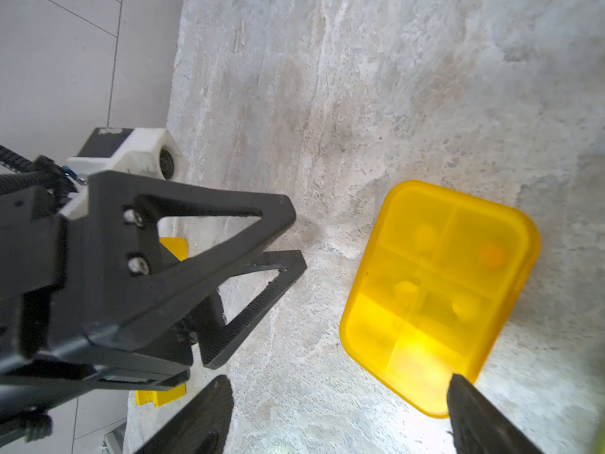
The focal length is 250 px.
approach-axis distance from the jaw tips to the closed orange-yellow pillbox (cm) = 3.3
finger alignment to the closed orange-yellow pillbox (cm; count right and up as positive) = (4.8, 1.4)
